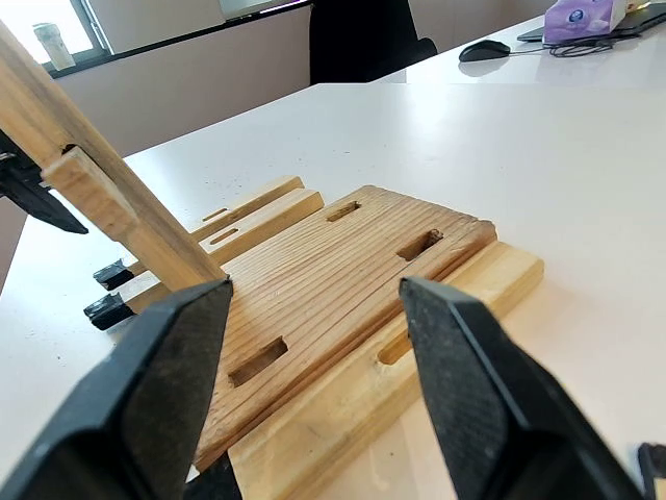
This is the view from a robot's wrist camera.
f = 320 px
In camera coordinates, the surface at (x=382, y=238) has a depth of 0.219 metres.
The distance from the camera to the surface at (x=256, y=203) is 0.323 metres.
The image puts the surface at (x=318, y=449) at a depth of 0.123 metres.
The range from the camera to the board at (x=343, y=261) is 0.207 metres.
Taking depth into account, the board at (x=343, y=261) and the surface at (x=318, y=449) are 0.113 metres apart.
